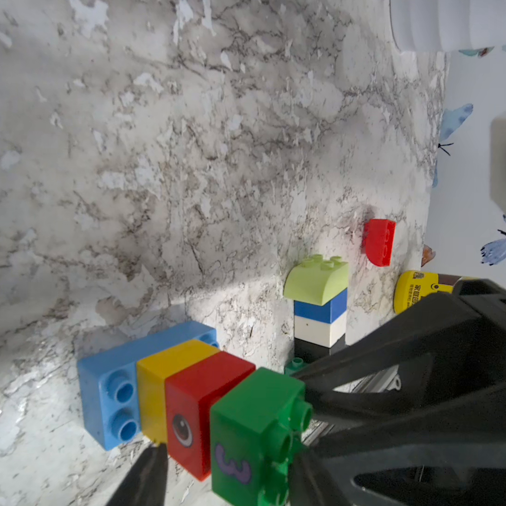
Operator: Would a stick that only spans the distance from the camera to the loose red brick at pixel (379,241) be long enough to touch the green brick at pixel (258,434) from the camera?
Robot: yes
Operator: Dragging both straight at the camera, does the loose red brick at pixel (379,241) reach it before the green brick at pixel (258,434)?
Robot: no
Operator: If the arms must not cross, with one working from the image's left and the other from its right, which object goes to the right arm, the green brick at pixel (258,434) or the loose red brick at pixel (379,241)?
Robot: the loose red brick
Operator: If the goal is to get the loose red brick at pixel (379,241) nearer the photo's vertical midline, should I tap its left or right side?
Robot: right
